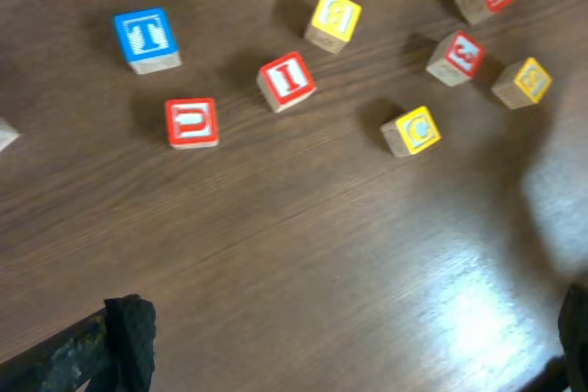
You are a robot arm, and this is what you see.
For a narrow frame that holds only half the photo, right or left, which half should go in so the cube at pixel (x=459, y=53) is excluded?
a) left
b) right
a) left

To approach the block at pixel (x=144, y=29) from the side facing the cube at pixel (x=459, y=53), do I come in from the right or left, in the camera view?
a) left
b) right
b) right

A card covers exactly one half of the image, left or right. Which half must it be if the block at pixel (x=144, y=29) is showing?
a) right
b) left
a) right

